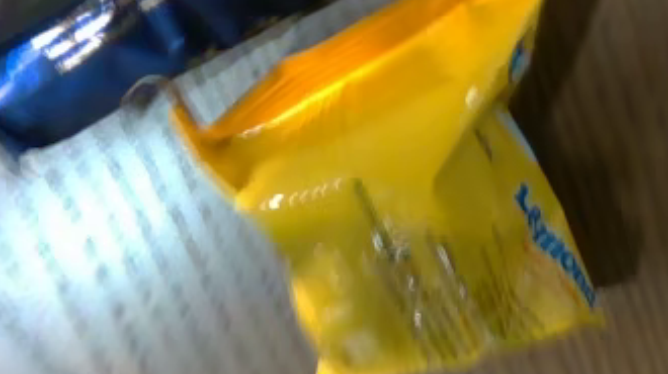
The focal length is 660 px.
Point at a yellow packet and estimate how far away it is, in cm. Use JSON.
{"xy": [371, 156], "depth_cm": 9.2}
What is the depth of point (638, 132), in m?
0.127
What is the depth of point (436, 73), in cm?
9.3
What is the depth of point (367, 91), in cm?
9.4
